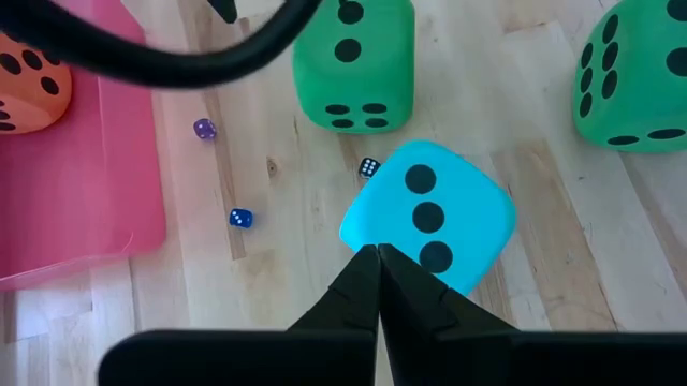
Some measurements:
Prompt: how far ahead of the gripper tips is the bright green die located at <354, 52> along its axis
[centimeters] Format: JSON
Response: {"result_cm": 14}

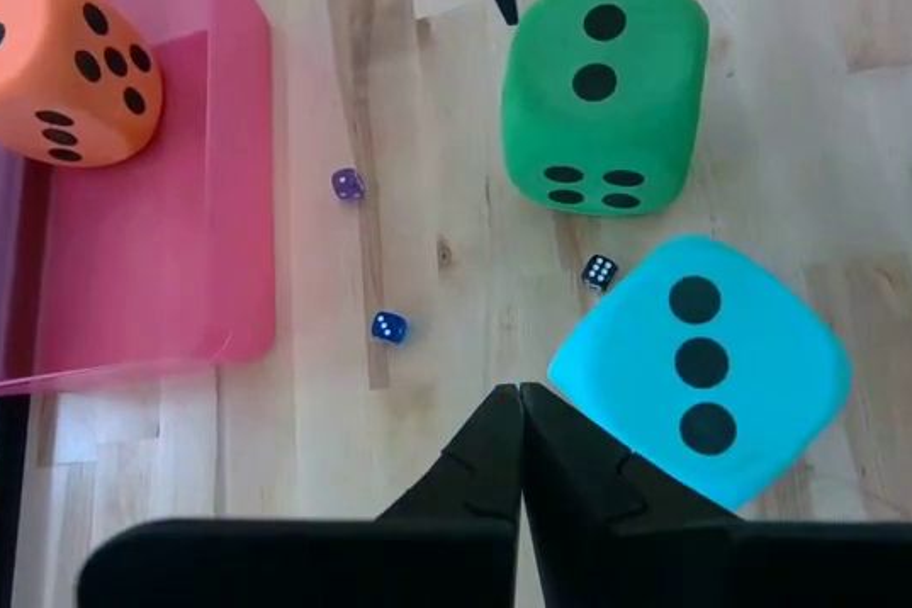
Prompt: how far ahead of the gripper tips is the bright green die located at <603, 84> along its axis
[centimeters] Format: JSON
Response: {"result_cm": 13}

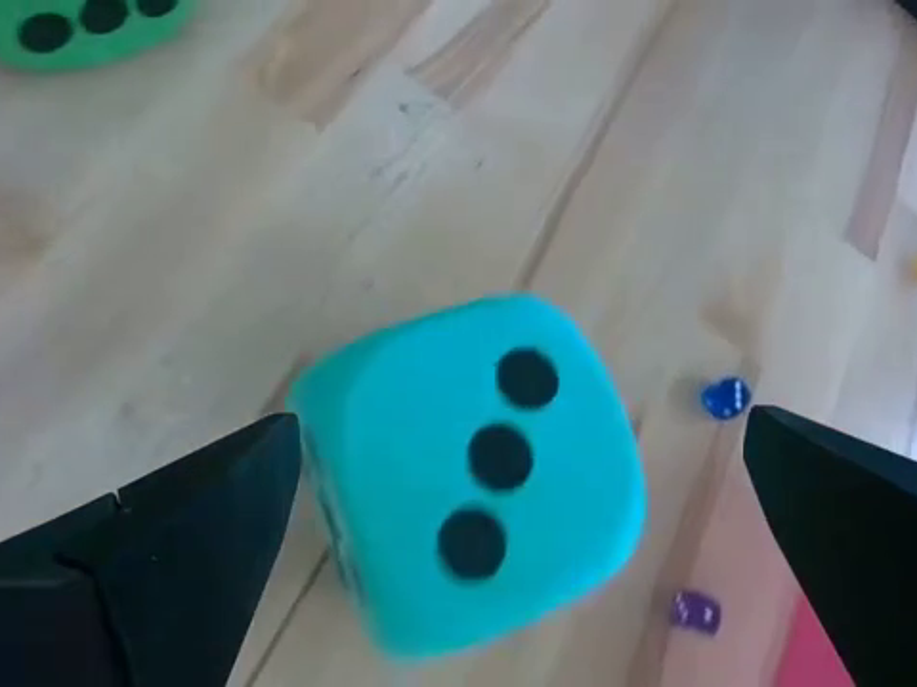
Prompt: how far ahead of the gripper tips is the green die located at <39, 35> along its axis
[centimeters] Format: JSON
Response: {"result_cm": 12}

